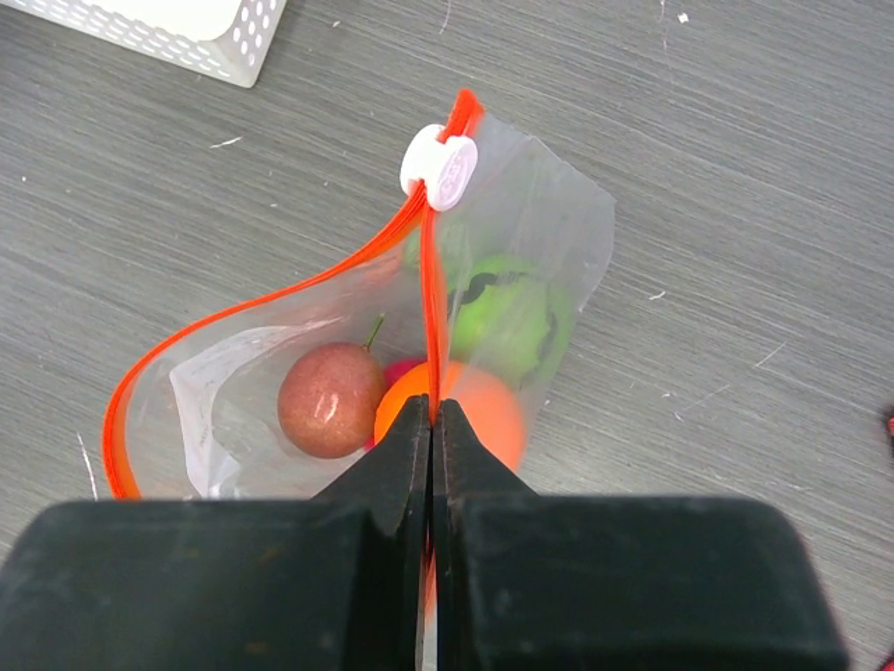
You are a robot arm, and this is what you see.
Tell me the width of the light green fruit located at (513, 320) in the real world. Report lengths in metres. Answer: 0.086 metres
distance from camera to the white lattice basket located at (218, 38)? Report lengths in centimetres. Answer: 33.4 centimetres
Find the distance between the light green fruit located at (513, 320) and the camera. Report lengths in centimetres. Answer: 40.0 centimetres
